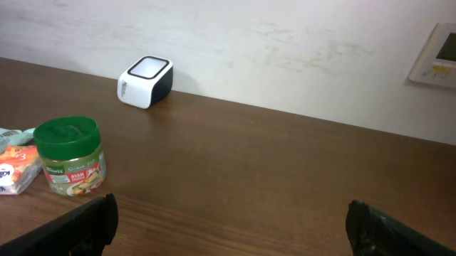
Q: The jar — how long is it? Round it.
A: 10 cm.
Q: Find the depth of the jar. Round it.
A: 27 cm.
